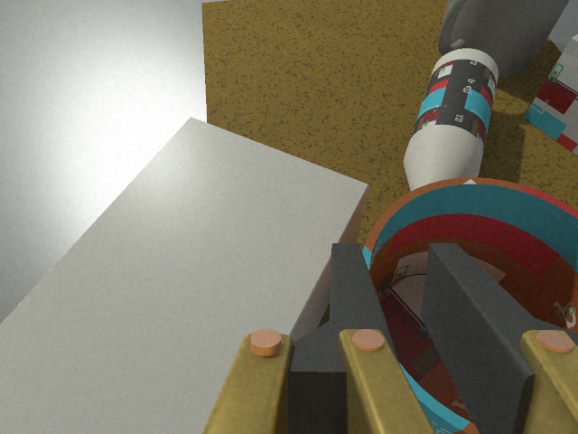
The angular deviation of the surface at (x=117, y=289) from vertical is 90 degrees.
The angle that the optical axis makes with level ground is 57 degrees.
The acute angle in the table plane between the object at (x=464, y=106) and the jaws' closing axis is 69 degrees.
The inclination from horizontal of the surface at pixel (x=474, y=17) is 89 degrees.
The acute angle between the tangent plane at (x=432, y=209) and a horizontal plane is 88 degrees.
